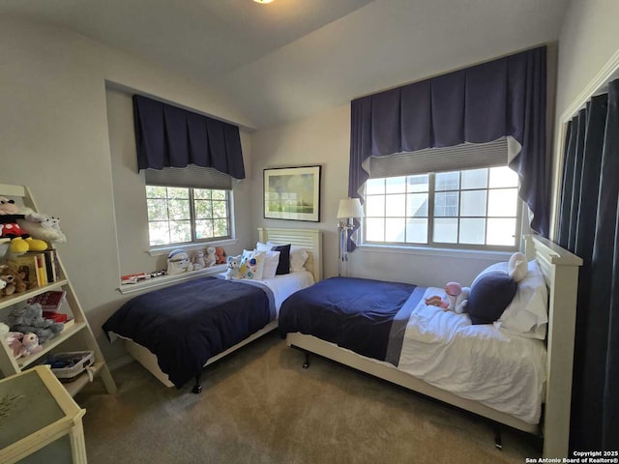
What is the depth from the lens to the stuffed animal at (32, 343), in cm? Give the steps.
Edges: (27, 333), (33, 353)
True size parallel to the image plane ≈ 11.8 cm
Size in the image = sqrt((33 - 27)^2 + (353 - 333)^2) = 21 px
Focal length ≈ 260 px
Distance = focal length * true size / size in the image = 260 * 11.8 / 21 = 146.1 cm
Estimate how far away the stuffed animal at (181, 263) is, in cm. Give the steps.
Edges: (166, 264), (192, 264)
True size parallel to the image plane ≈ 28.6 cm
Size in the image = 192 - 166 = 26 px
Distance = focal length * true size / size in the image = 260 * 28.6 / 26 = 286.0 cm
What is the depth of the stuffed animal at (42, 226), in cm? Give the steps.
Edges: (18, 223), (65, 237)
True size parallel to the image plane ≈ 30.5 cm
Size in the image = sqrt((65 - 18)^2 + (237 - 223)^2) = 49 px
Distance = focal length * true size / size in the image = 260 * 30.5 / 49 = 161.8 cm
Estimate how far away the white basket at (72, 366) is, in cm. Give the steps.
Edges: (44, 363), (94, 358)
True size parallel to the image plane ≈ 34.6 cm
Size in the image = sqrt((94 - 44)^2 + (363 - 358)^2) = 50 px
Distance = focal length * true size / size in the image = 260 * 34.6 / 50 = 179.9 cm
